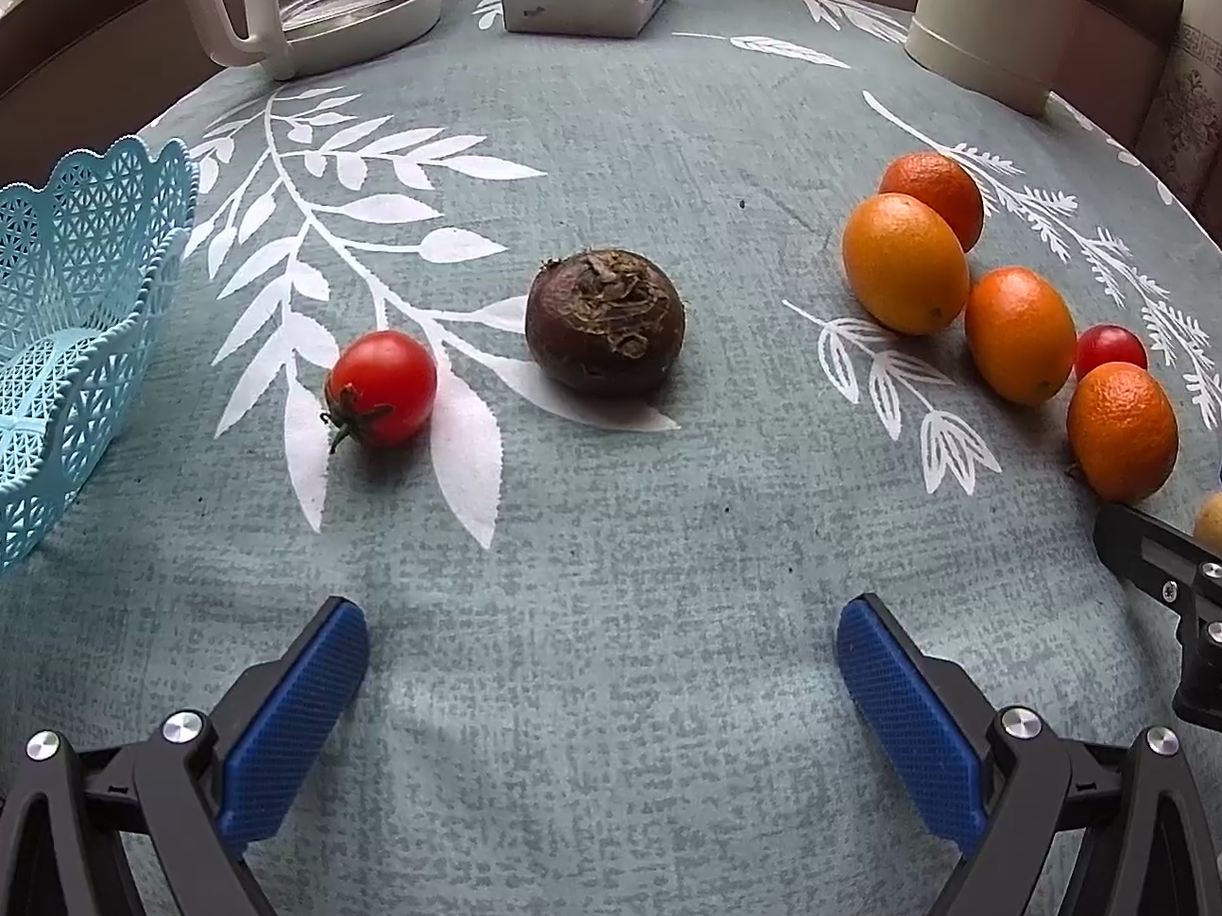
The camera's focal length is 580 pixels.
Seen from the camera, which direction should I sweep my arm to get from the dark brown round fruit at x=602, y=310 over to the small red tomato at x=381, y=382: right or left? left
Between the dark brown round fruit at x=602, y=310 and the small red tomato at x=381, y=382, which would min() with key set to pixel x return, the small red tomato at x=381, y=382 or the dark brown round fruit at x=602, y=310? the small red tomato
